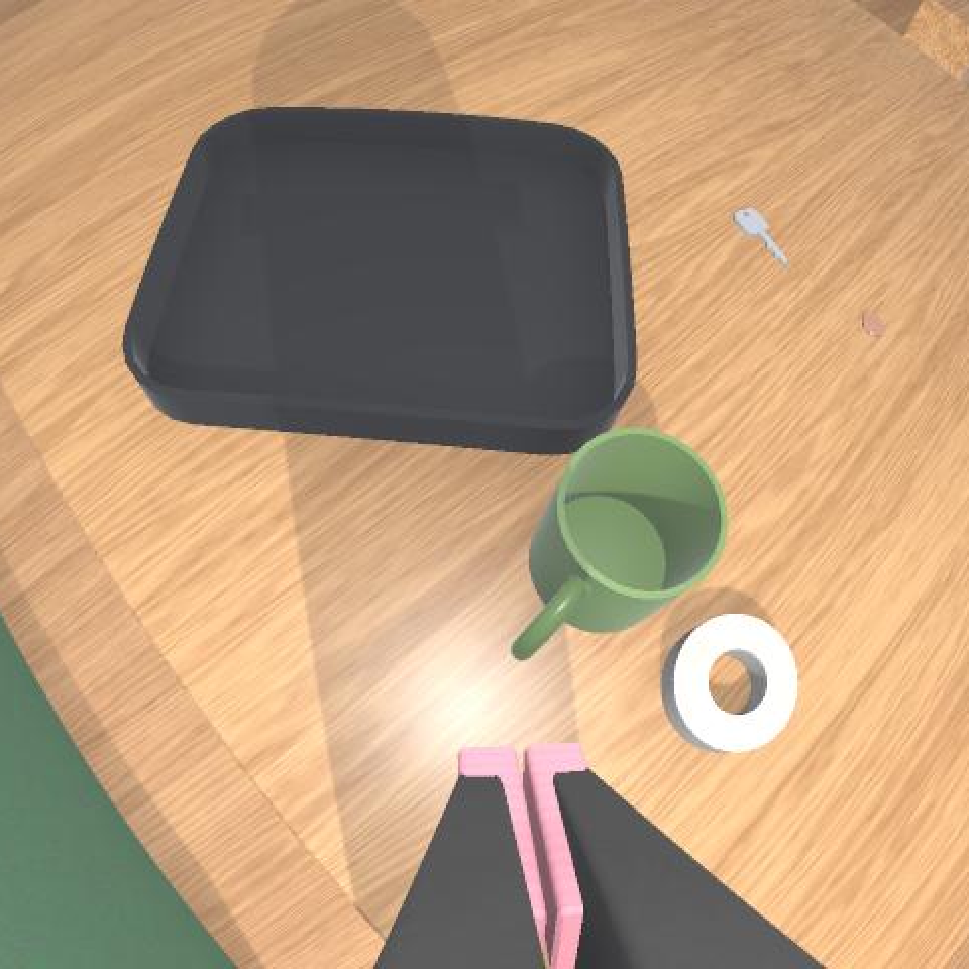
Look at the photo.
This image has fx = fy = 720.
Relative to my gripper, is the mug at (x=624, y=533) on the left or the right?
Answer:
right
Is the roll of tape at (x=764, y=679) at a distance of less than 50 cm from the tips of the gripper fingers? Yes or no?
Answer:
yes
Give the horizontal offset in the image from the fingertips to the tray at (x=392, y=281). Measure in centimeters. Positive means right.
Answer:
-3.3
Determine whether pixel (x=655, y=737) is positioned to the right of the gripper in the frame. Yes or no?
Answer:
yes
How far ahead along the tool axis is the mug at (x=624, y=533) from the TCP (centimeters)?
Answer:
26.6
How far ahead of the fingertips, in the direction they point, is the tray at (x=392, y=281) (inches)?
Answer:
13.9
